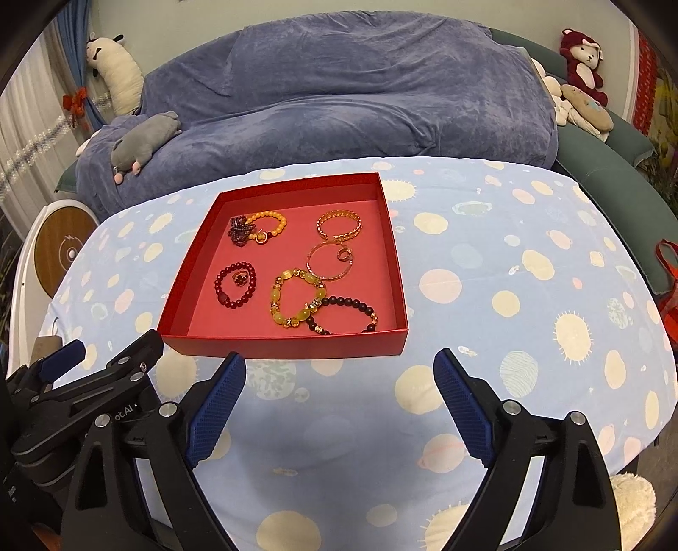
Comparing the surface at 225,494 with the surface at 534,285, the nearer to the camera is the surface at 225,494.
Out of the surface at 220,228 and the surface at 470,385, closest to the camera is the surface at 470,385.
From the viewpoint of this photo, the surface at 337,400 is 21.2 cm away.
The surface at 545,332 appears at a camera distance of 21.9 cm.
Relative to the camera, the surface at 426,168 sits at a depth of 42.7 cm.
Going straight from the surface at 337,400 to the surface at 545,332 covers 23.0 cm.
